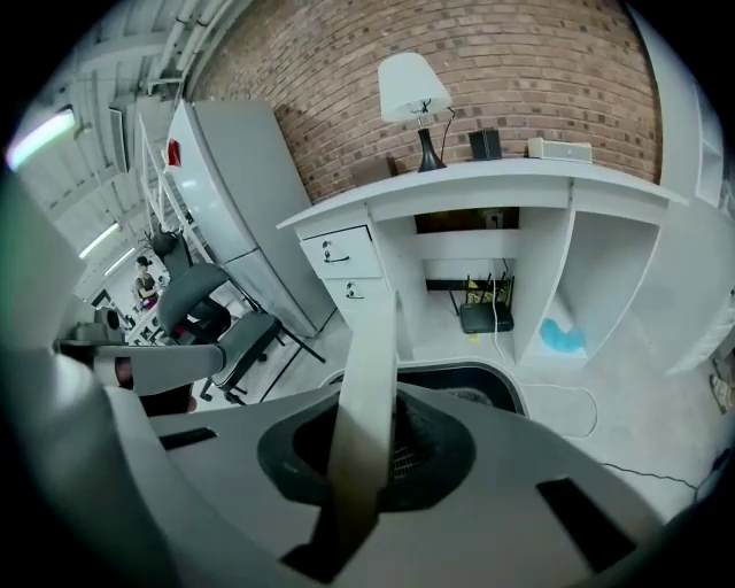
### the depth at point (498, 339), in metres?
roughly 0.726 metres

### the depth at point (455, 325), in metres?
roughly 0.884 metres

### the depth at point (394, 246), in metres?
roughly 0.630 metres

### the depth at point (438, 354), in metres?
roughly 0.796 metres

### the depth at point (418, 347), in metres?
roughly 0.862 metres

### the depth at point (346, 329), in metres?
roughly 1.144 metres

